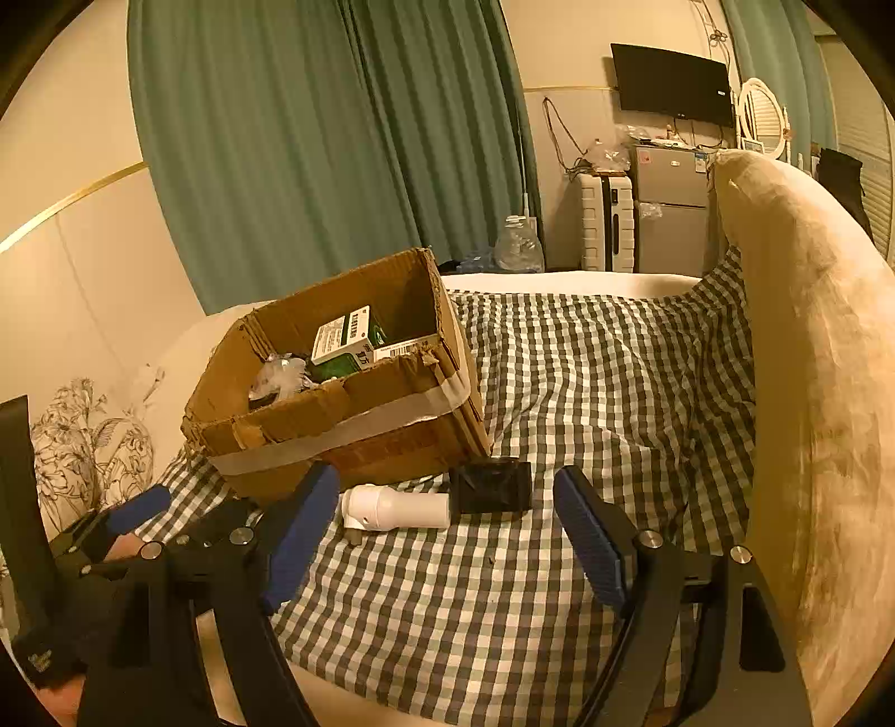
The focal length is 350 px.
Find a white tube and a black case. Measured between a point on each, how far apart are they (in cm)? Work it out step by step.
White tube: at (397, 506), depth ≈ 29.1 cm
Black case: at (493, 486), depth ≈ 28.1 cm
Offset in the image plane ≈ 8.6 cm
Depth offset = 29.1 − 28.1 = 1.0 cm
Distance = √(offset in the image plane² + depth offset²) = √(8.6² + 1.0²) = 8.7 cm
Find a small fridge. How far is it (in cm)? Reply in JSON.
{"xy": [668, 212], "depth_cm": 129.9}
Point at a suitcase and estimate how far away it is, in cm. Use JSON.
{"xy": [606, 223], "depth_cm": 144.8}
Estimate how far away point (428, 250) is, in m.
0.39
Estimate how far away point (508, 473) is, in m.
0.28
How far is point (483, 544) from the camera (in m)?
0.27
